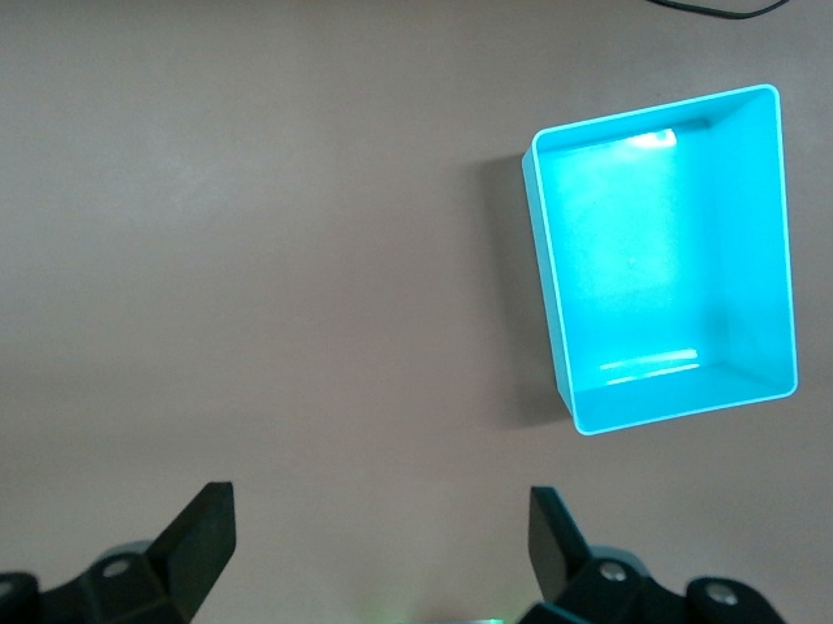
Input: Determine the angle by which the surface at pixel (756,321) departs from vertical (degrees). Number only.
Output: 5
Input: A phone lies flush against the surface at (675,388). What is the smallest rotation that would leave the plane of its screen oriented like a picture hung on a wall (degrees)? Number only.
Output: 3
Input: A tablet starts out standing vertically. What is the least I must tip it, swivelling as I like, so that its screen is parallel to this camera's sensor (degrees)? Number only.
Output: 80
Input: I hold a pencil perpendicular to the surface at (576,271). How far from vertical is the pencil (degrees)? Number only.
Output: 1
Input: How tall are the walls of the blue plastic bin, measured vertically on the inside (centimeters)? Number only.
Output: 10
